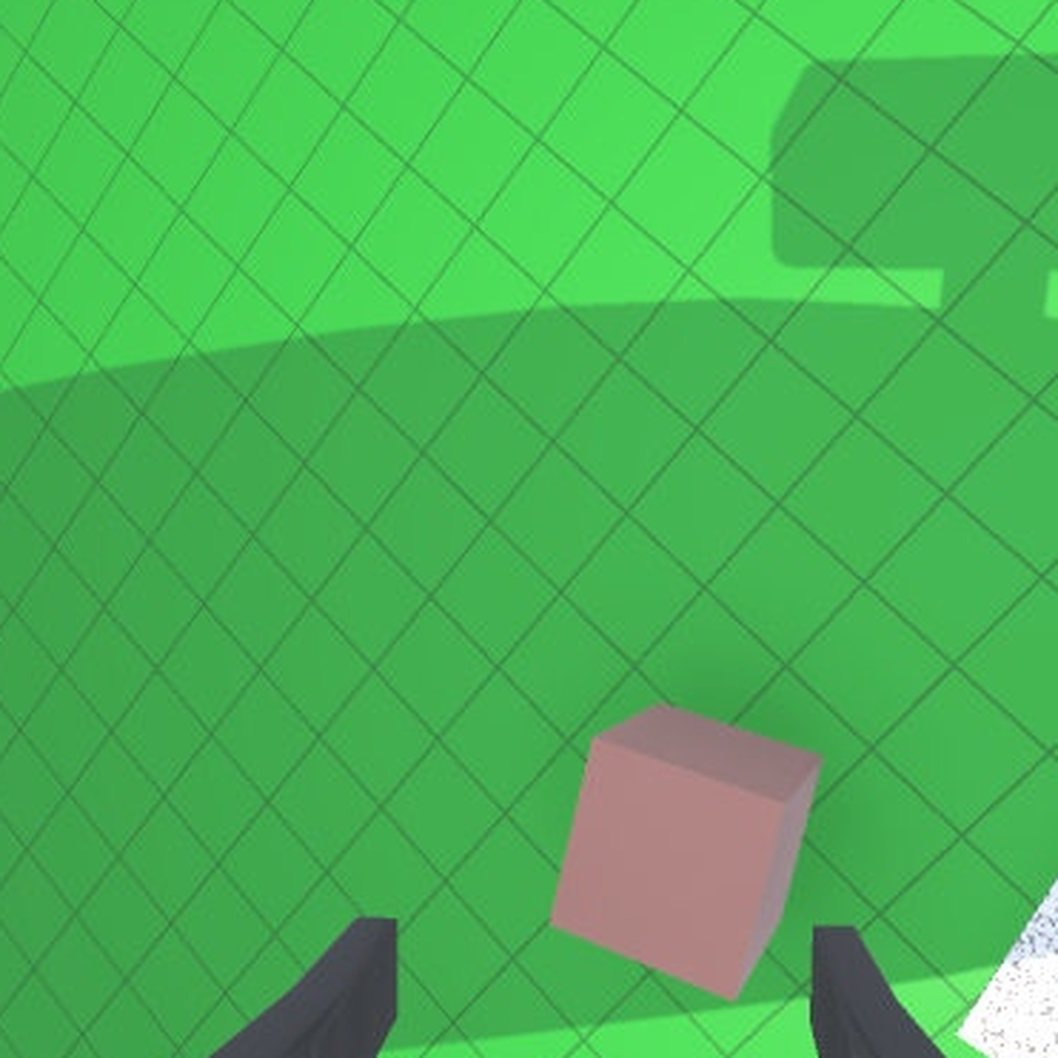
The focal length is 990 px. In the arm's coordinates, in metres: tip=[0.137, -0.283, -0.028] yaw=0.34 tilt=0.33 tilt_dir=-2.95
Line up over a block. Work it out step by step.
Block: at (685, 845)
Going straight down, the gripper lands at: (701, 862)
Gap right in the image ≈ -0.004 m
Gap up in the image ≈ 0.004 m
Image right, in the arm's axes = (cos(yaw), sin(yaw)) = (cos(0.34), sin(0.34)) = (0.943, 0.333)
Image up, in the arm's axes = (-sin(yaw), cos(yaw)) = (-0.333, 0.943)
Move = gap right · image right + gap up · image up = -0.004 · (0.943, 0.333) + 0.004 · (-0.333, 0.943) = (-0.005, 0.002) m
Goal = tip + move = (0.137, -0.283) + (-0.005, 0.002) = (0.132, -0.281) m
Length of the move = √((-0.005)² + 0.002²) = 0.005 m
Already lined up (within 0.02 m)? 0.005 < 0.02, so yes
